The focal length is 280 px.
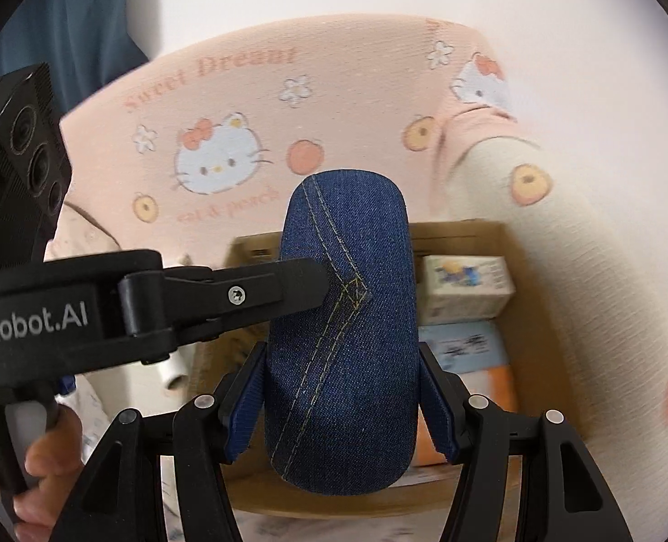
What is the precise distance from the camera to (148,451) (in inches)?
2.12

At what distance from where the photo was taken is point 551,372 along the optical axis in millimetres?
167

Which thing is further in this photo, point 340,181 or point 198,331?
point 340,181

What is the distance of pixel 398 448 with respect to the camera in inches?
3.57

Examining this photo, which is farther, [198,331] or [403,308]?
[403,308]

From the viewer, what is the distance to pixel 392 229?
0.114 metres

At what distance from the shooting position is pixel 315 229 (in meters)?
0.113

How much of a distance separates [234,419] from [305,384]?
0.113ft

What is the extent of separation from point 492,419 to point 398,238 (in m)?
0.079

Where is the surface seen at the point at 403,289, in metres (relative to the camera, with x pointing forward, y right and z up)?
(0.108, 0.028, -0.007)

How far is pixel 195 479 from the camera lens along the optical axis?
4.3 cm

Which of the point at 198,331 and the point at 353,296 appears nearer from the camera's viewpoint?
the point at 198,331

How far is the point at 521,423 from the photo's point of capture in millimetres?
61

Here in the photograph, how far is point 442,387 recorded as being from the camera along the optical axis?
8.2 cm

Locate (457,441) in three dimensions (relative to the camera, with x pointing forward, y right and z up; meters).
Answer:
(0.061, 0.034, -0.047)

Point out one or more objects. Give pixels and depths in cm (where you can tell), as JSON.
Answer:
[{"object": "oval dark-blue denim case", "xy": [344, 330], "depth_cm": 10.0}, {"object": "open brown cardboard box", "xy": [510, 248]}, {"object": "pink cartoon-cat blanket", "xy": [246, 117]}]
